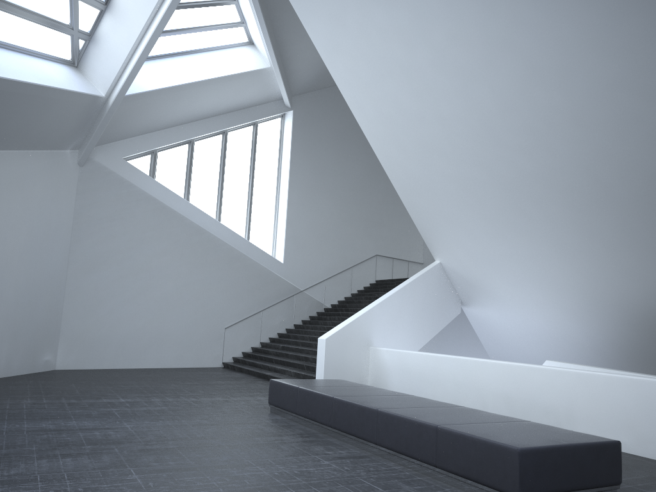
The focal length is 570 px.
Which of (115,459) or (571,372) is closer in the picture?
(115,459)

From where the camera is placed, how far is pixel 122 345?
646 inches

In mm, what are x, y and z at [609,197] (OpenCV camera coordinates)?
(4850, -833, 9785)

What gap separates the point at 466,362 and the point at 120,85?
34.2 ft

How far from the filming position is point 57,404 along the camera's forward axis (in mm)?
9613

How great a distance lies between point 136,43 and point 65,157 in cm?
384

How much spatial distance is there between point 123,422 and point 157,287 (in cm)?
925

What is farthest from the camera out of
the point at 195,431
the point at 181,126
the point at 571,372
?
the point at 181,126

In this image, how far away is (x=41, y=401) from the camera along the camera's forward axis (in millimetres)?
9856

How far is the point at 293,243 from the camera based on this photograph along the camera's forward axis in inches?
836

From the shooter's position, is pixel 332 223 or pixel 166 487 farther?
pixel 332 223

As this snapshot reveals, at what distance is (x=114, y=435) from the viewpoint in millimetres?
7419

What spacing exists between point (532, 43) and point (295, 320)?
14.5m

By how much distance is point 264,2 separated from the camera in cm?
1521

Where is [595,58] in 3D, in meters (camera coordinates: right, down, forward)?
(3.71, -2.60, 7.88)

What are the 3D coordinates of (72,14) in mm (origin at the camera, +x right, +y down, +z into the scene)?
(-5604, -5083, 12470)

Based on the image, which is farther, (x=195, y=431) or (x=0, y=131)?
(x=0, y=131)

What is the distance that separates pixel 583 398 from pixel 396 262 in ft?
54.9

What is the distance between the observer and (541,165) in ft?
34.4

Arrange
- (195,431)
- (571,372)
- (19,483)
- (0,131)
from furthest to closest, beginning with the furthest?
(0,131)
(571,372)
(195,431)
(19,483)

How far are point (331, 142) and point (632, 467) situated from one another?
17.6 metres

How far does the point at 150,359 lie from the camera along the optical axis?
16970mm

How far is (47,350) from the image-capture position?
14.6 meters
